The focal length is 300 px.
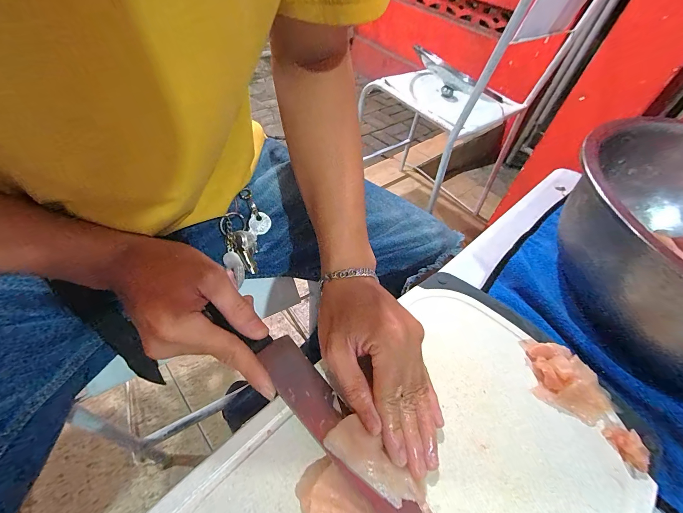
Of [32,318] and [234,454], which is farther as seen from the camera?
[32,318]

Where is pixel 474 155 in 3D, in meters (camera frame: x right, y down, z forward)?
(0.794, -0.600, 1.809)

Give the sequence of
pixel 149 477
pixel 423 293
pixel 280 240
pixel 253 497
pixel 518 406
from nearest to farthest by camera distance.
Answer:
pixel 253 497 → pixel 518 406 → pixel 423 293 → pixel 280 240 → pixel 149 477

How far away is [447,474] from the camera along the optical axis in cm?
21.7

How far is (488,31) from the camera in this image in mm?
1792

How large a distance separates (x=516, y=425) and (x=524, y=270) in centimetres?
17.6

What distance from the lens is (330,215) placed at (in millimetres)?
272

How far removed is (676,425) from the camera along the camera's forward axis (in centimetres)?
25.0

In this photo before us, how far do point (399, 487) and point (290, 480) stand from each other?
7.3 centimetres

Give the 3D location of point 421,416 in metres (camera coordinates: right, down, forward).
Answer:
(0.059, 0.117, 0.223)

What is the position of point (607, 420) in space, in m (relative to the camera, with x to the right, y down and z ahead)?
(0.220, 0.135, 0.251)

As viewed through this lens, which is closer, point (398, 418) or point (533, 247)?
point (398, 418)

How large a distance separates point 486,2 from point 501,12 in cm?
16.8

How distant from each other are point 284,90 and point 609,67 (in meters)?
0.754

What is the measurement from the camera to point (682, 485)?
229mm

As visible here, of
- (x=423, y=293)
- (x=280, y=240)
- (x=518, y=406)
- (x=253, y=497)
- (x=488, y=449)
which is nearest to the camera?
(x=253, y=497)

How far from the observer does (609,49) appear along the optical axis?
2.104 feet

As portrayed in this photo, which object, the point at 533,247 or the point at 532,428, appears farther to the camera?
the point at 533,247

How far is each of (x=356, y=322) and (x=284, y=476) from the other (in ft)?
0.373

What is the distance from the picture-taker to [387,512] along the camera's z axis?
0.190 metres

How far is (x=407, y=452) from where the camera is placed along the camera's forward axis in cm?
21.1

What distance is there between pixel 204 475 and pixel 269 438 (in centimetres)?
4.5

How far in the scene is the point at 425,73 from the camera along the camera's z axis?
0.943m
